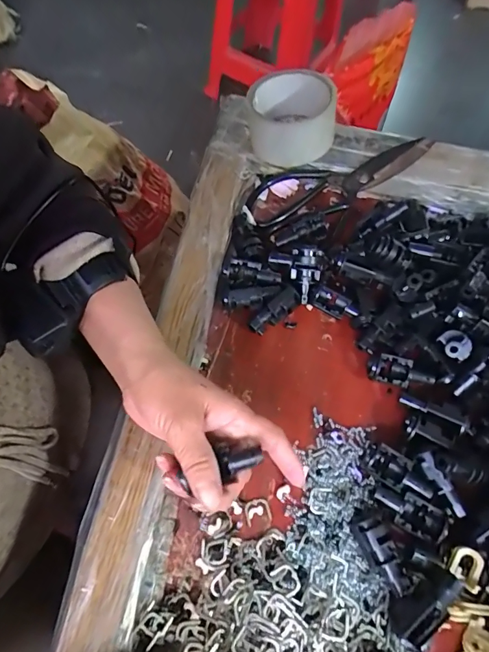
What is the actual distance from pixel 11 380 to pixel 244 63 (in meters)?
1.530

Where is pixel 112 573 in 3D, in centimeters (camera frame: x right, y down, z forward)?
(-8.7, 16.4, 26.8)

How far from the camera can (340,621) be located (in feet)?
0.882

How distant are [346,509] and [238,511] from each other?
0.080 m

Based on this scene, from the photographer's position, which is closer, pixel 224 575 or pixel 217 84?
pixel 224 575

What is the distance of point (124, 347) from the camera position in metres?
0.263

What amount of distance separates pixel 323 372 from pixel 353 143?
0.815 feet

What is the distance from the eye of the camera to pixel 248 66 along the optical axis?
143.2 centimetres

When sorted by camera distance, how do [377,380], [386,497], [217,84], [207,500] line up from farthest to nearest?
[217,84]
[377,380]
[386,497]
[207,500]

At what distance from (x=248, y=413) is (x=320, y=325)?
0.141 meters

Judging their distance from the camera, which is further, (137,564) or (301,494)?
(301,494)

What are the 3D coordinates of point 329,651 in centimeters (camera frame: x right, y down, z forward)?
(5.5, 21.1, 26.2)

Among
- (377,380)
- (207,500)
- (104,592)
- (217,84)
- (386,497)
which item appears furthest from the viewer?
(217,84)

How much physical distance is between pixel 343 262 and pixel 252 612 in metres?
0.273

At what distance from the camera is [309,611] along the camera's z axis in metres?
0.270

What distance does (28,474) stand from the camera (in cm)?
31.7

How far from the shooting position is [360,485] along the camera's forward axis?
31.2cm

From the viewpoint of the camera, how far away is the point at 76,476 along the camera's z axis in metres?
0.404

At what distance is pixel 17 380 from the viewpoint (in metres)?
0.325

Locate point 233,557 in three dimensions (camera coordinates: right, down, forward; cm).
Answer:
(-0.8, 16.5, 28.8)

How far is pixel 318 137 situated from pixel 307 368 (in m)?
0.226

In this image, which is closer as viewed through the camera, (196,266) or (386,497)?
(386,497)

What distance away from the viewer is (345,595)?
0.906 ft
